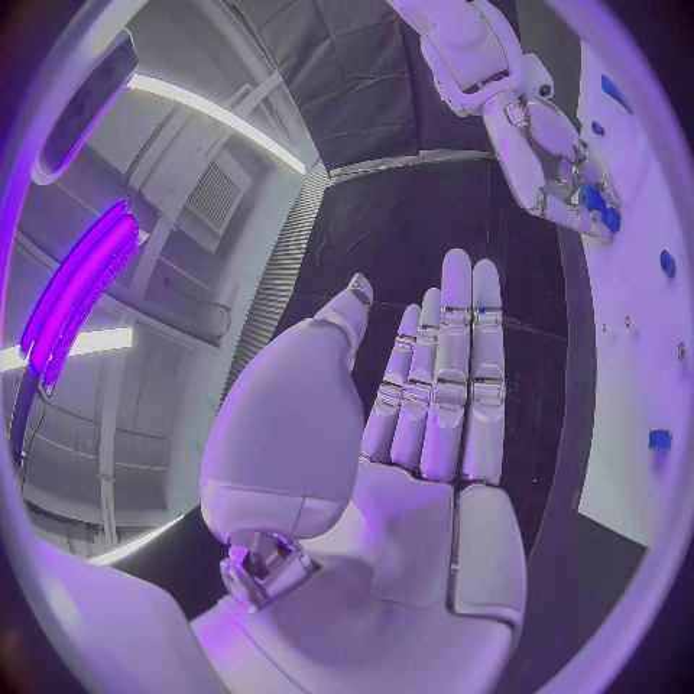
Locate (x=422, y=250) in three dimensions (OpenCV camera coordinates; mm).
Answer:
(331, -359, 811)

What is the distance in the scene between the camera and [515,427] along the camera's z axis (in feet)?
1.607

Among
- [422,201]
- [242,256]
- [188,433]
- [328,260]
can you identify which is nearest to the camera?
[422,201]

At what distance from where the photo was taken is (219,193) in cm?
147.3

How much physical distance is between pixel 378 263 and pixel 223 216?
68.33 inches

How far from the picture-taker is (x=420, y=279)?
31.00 inches

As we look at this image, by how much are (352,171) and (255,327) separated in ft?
3.849

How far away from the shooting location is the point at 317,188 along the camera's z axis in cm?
143.1

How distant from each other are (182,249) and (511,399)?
2.392m

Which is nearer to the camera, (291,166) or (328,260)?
(328,260)

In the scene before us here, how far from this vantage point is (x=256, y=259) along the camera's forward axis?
5.060ft

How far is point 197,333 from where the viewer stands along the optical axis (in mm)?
1444

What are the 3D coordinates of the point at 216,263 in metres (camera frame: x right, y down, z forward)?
(-1.354, -0.698, 1.650)

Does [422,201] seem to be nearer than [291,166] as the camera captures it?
Yes

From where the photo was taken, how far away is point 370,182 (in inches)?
43.60

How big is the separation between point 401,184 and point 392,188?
56mm

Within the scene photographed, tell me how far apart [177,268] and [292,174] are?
1403mm

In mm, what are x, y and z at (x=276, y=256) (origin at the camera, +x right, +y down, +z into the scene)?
(-585, -599, 1447)

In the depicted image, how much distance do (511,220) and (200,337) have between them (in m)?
2.229

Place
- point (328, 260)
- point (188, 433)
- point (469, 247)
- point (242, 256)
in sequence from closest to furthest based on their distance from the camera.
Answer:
point (469, 247)
point (328, 260)
point (188, 433)
point (242, 256)

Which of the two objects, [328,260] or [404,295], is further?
[328,260]

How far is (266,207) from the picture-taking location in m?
1.725

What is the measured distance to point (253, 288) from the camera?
1463mm
